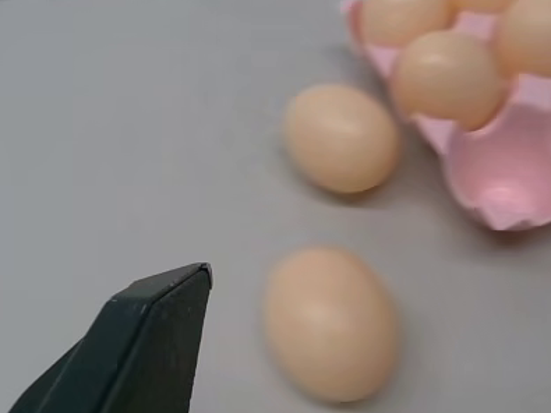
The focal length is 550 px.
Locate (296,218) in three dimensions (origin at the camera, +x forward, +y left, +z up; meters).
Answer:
(0.208, -0.008, -0.005)

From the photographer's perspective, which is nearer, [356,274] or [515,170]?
[356,274]

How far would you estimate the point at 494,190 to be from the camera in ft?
0.630

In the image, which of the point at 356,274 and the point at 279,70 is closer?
the point at 356,274

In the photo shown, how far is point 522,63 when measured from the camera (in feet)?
0.659

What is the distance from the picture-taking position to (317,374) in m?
0.144

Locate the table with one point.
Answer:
[76,129]

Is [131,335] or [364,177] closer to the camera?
[131,335]

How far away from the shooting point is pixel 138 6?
0.310 meters

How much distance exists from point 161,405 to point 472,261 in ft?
0.469

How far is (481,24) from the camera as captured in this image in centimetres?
21.8

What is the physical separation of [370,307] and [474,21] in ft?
0.442

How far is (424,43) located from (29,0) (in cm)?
22.8

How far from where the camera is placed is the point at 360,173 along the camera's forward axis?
19.7cm

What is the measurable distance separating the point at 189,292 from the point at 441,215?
0.449ft

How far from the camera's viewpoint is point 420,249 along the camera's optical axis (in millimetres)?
195

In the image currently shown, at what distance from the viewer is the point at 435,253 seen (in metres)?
0.193

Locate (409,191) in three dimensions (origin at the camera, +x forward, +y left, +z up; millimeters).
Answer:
(212, -52, 6)
